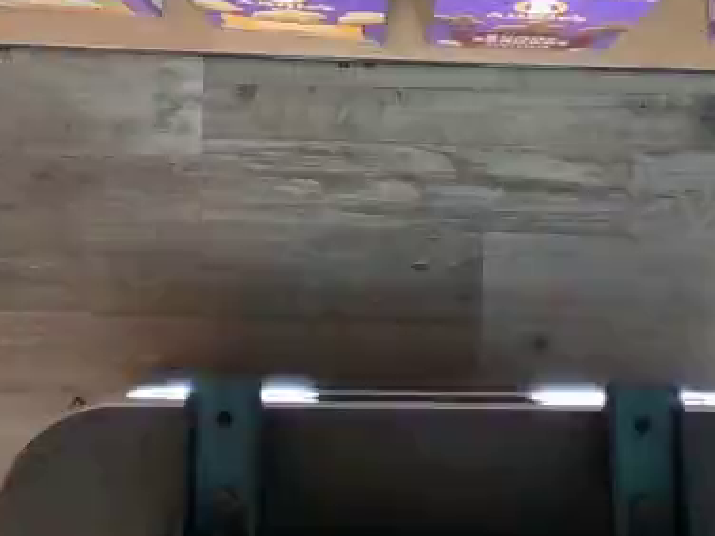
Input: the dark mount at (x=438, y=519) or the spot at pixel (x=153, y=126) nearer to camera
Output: the dark mount at (x=438, y=519)
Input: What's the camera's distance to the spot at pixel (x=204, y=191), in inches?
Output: 39 in
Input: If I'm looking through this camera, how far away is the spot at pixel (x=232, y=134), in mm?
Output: 999 mm
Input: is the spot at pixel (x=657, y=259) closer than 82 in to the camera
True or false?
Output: true
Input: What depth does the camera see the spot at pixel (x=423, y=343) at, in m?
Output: 1.00 m
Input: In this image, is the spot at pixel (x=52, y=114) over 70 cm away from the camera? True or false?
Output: true
